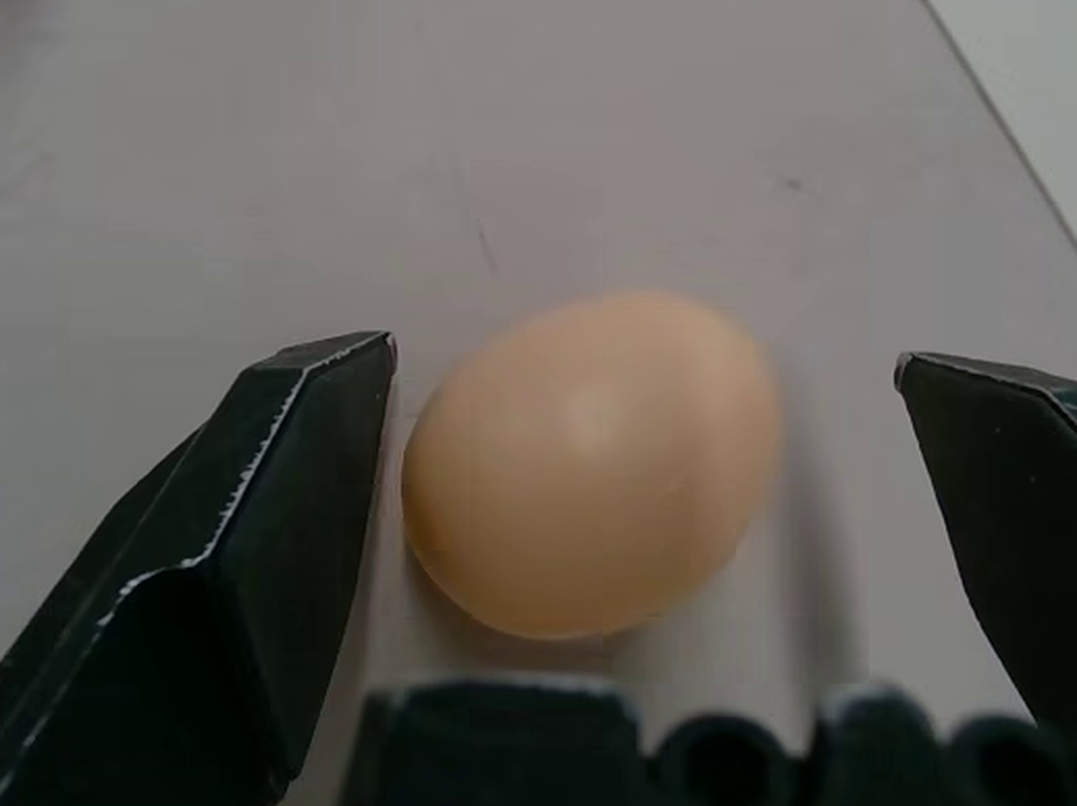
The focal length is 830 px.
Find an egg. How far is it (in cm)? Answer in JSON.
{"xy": [593, 458], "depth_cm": 8.6}
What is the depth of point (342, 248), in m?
0.111
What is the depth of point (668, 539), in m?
0.090
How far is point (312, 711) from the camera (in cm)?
7.0
